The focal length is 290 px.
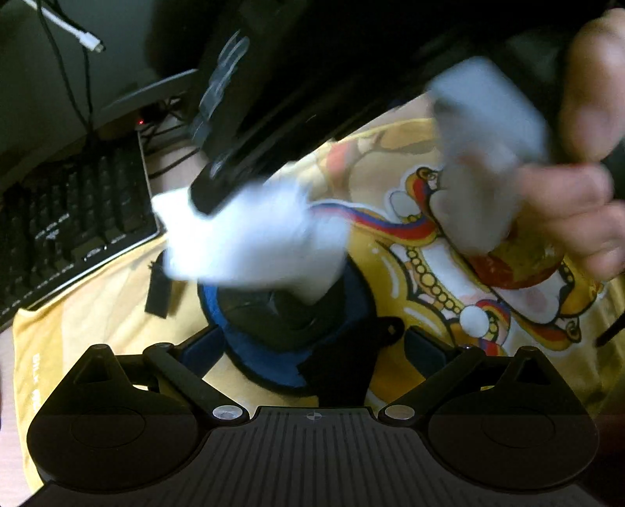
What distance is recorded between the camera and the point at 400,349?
15.5 cm

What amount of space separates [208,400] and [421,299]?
0.474ft

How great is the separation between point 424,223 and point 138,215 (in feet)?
0.733

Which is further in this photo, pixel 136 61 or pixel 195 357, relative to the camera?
pixel 136 61

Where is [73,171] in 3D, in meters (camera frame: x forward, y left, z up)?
(0.209, 0.236, 0.082)

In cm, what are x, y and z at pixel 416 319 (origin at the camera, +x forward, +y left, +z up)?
(16.6, -6.3, -4.0)

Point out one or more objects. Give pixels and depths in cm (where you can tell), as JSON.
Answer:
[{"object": "round container", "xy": [289, 323], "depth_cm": 15.1}, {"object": "white tissue", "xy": [250, 242]}]

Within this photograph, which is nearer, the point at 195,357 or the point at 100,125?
the point at 195,357

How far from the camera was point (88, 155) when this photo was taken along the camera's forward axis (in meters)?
0.219

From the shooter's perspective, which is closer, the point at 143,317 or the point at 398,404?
the point at 398,404

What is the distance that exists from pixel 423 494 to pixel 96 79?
11.86 inches

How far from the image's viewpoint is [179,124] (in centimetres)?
29.5

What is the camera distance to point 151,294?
0.167 m

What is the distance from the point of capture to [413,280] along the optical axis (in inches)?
7.16

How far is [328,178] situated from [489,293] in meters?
0.158

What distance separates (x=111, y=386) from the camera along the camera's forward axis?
0.058 metres

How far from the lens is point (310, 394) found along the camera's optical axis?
0.140 meters

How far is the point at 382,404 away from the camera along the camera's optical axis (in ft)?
0.449
